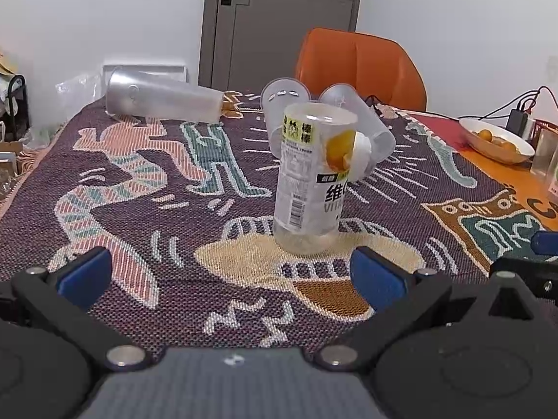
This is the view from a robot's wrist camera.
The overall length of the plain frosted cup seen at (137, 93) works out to 186 mm.
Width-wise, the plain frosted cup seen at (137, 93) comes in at 68 mm.
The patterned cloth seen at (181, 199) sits 382 mm from the camera.
